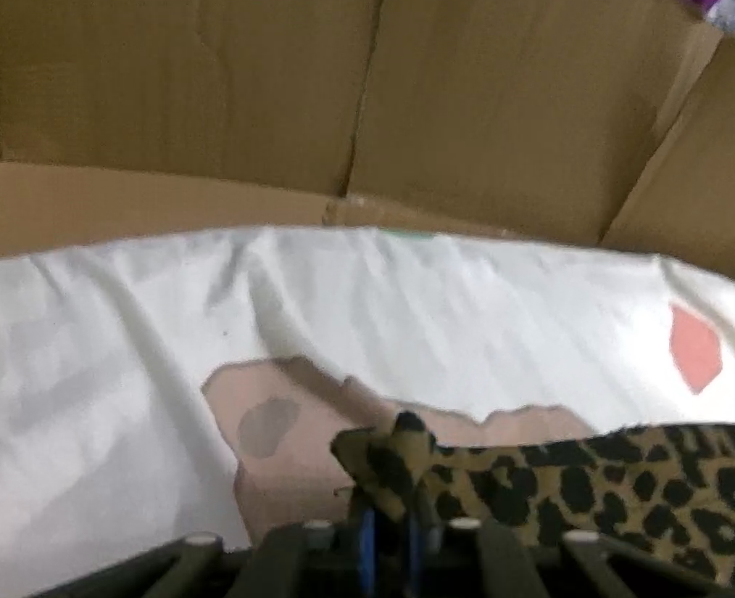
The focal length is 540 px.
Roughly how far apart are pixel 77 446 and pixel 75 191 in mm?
219

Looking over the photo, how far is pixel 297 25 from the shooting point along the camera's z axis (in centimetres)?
29.1

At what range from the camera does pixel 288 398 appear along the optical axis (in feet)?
0.71

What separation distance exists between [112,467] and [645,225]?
36.3 cm

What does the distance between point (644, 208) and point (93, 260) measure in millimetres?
348

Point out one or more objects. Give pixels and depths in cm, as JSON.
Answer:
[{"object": "leopard-print garment", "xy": [680, 501], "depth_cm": 19.6}, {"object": "white bedsheet", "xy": [99, 369], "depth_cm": 20.7}]

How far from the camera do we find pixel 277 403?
21.4 cm

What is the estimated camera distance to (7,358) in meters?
0.20

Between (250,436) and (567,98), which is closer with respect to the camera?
(250,436)

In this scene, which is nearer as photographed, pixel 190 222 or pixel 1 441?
pixel 1 441

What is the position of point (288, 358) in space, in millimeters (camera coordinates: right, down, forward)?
(-35, 25, 231)

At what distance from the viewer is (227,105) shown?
328 millimetres

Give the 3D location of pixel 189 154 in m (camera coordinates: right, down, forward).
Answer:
(-0.122, -0.102, 0.350)

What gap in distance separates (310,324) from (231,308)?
3.8 cm

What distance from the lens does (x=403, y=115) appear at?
320 millimetres

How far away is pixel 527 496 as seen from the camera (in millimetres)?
186

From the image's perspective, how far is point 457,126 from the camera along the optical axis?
0.32 meters

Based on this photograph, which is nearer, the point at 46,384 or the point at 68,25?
the point at 46,384
